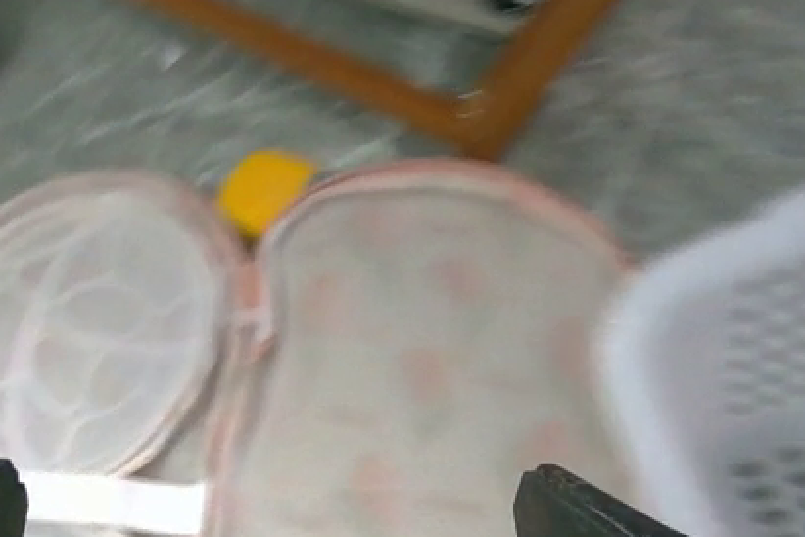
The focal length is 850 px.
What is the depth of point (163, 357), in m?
0.409
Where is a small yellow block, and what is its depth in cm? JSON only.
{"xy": [271, 177], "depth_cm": 40.7}
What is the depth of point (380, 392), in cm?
37.3
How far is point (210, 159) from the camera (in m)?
0.448
